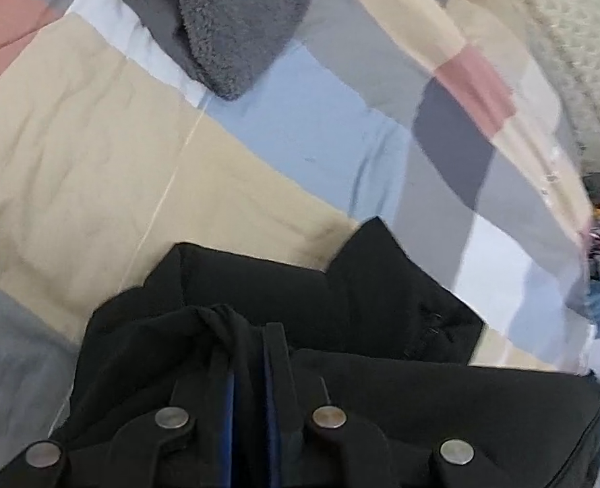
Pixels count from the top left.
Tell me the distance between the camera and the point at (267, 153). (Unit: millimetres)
~408 mm

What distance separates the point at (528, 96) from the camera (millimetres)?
~776 mm

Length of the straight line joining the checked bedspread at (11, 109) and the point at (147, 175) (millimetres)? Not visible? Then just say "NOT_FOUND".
~132 mm

